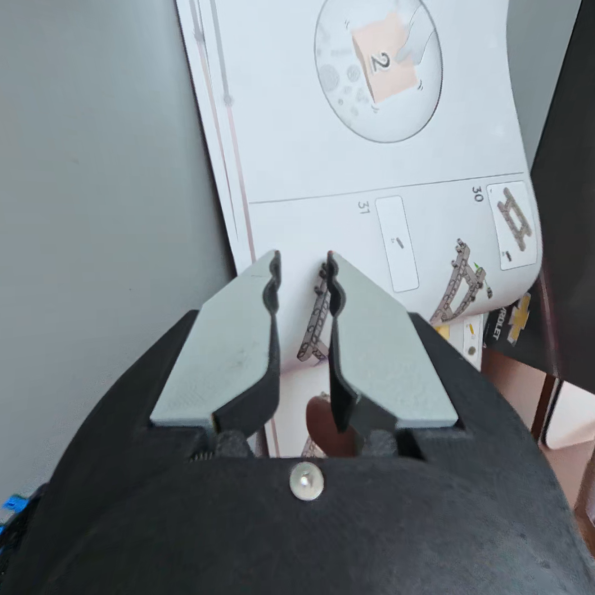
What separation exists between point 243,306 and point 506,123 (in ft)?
0.727

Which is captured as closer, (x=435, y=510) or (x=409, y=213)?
(x=435, y=510)

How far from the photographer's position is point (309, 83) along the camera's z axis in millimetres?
146

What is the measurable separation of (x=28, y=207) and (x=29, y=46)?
0.063 m

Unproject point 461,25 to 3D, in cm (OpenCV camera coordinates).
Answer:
(10.2, -16.8, 16.6)

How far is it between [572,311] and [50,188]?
0.311 meters

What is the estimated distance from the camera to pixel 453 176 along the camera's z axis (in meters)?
0.175

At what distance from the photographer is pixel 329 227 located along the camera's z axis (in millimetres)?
155

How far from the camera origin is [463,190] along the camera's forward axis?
177mm

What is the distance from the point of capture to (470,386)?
0.234ft

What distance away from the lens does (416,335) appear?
0.086 meters

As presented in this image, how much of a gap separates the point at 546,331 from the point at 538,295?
2.7 centimetres

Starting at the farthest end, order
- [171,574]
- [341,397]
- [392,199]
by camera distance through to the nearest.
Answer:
[392,199] → [341,397] → [171,574]

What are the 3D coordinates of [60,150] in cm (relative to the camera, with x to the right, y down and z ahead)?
(-10.3, -6.5, 12.6)

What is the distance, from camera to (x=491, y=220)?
0.180 meters

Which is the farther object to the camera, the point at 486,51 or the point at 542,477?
the point at 486,51

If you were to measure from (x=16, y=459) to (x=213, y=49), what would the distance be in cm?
22.3

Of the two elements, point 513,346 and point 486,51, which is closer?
point 486,51

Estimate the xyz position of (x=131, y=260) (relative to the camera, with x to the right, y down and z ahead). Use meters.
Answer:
(-0.082, -0.019, 0.147)

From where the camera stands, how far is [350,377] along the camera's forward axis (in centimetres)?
7.4

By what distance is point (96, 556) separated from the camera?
0.045m

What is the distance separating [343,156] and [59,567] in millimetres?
173

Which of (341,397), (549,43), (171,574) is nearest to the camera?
(171,574)
